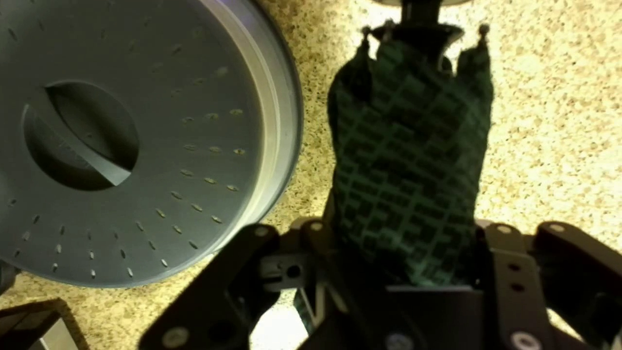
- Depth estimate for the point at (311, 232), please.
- 4.8 inches.
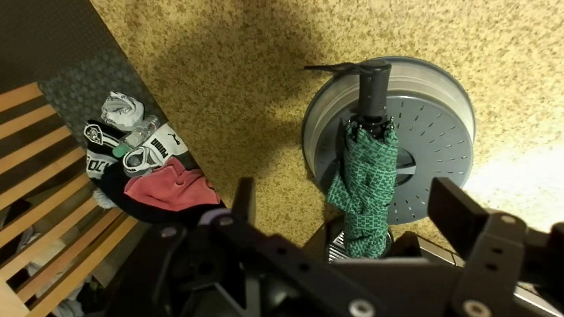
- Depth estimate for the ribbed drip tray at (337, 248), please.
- 22.1 inches.
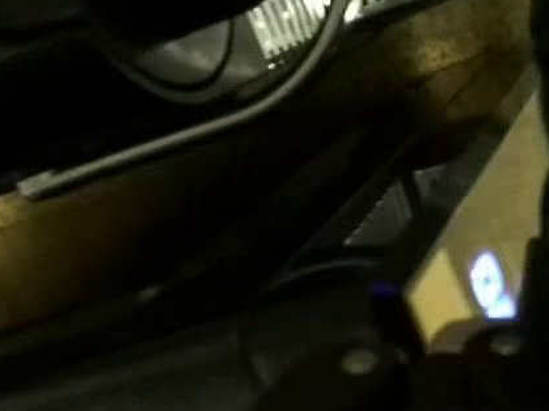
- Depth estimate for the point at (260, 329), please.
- 7.1 inches.
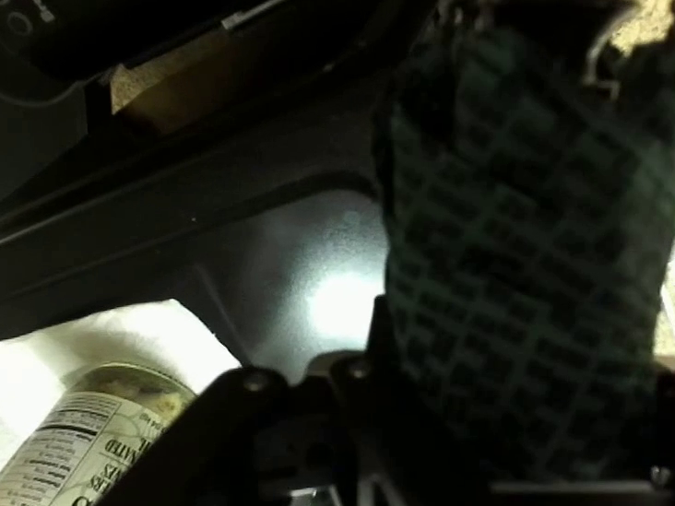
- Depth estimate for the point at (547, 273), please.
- 4.1 inches.
